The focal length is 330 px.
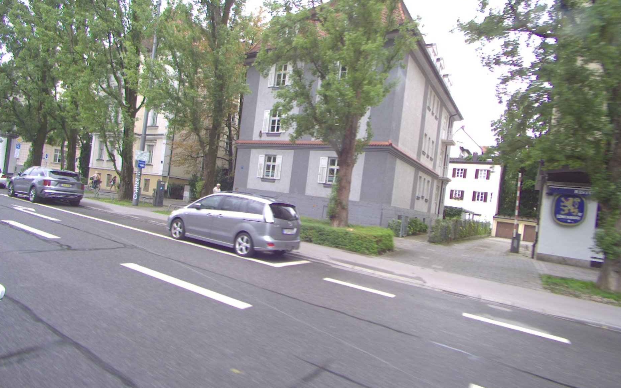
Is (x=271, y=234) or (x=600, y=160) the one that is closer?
(x=271, y=234)

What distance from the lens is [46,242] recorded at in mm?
7266

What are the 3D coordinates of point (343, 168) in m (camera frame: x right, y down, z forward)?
(1.34, -1.02, 13.56)

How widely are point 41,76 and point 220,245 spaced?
2637 cm

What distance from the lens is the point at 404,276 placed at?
27.5ft

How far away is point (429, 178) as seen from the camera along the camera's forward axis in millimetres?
27985

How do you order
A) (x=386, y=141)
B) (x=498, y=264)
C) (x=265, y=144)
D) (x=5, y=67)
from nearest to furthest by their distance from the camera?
1. (x=498, y=264)
2. (x=386, y=141)
3. (x=265, y=144)
4. (x=5, y=67)

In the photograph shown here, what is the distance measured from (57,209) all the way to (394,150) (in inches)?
681

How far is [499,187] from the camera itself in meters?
47.1

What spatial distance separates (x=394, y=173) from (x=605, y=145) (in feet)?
38.9

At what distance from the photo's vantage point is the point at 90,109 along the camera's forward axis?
2150 cm

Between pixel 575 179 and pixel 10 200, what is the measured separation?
85.1 feet

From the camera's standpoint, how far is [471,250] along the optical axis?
1621cm

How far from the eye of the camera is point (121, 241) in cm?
847

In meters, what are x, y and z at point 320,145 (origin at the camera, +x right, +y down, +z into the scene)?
(0.69, -3.13, 22.32)

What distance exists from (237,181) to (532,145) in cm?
2060

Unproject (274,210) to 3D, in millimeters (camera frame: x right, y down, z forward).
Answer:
(-927, 412, 8500)

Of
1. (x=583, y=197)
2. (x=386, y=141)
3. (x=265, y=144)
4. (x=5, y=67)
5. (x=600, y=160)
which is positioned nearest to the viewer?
(x=600, y=160)

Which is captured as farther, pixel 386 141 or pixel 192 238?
pixel 386 141

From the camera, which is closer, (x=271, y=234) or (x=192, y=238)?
(x=271, y=234)

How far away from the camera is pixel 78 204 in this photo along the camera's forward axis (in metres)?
17.1

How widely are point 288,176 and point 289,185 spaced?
689 mm

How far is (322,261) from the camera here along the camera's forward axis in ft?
30.9
